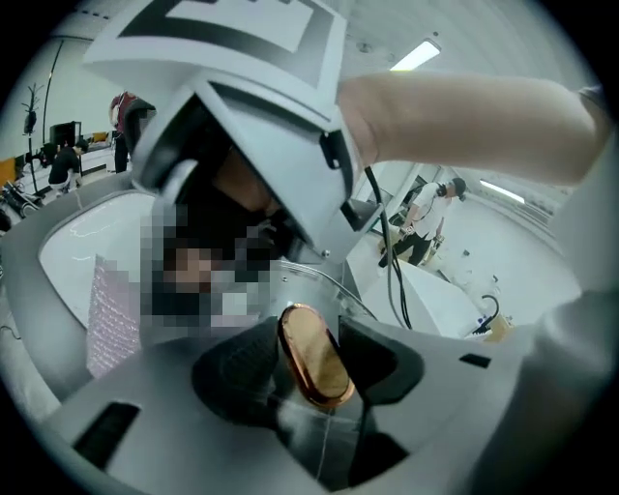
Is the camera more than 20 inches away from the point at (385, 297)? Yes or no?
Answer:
yes
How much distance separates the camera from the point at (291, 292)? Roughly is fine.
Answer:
0.20 metres
